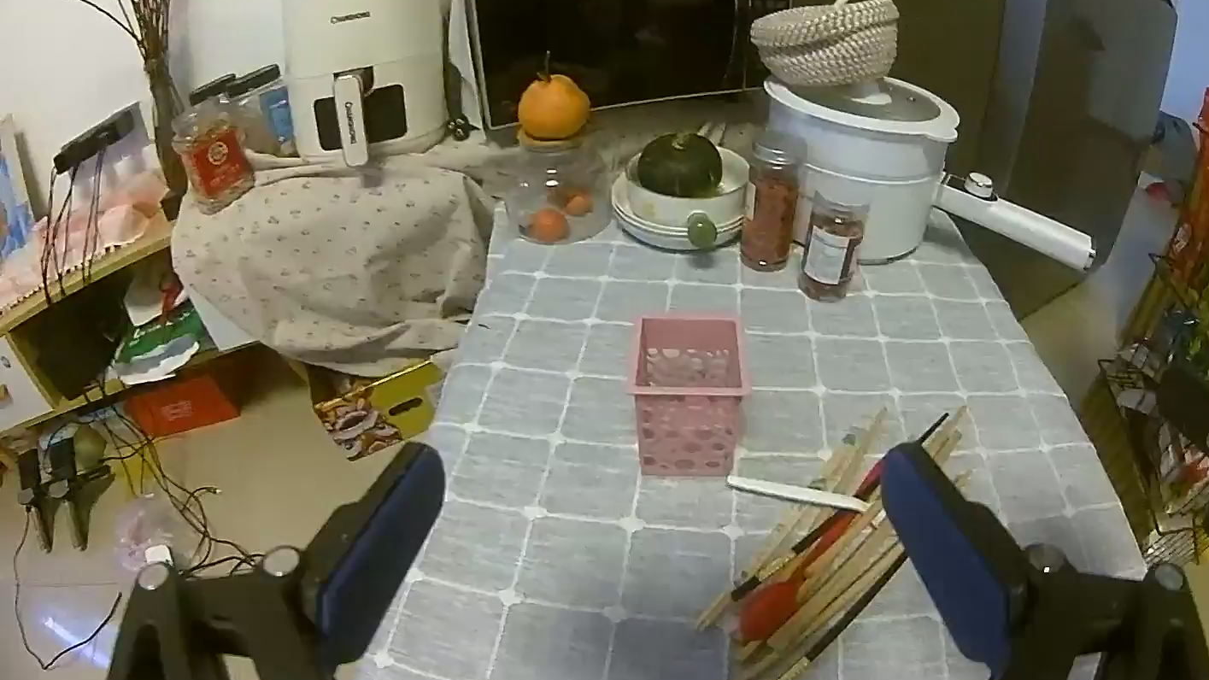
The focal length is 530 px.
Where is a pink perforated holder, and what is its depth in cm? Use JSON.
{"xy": [705, 428], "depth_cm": 34.3}
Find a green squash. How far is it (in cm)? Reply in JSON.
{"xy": [681, 166], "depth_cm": 58.0}
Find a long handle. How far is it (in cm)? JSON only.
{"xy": [971, 196], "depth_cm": 50.9}
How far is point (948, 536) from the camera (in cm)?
7.5
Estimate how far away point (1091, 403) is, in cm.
58.2
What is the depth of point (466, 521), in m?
0.342
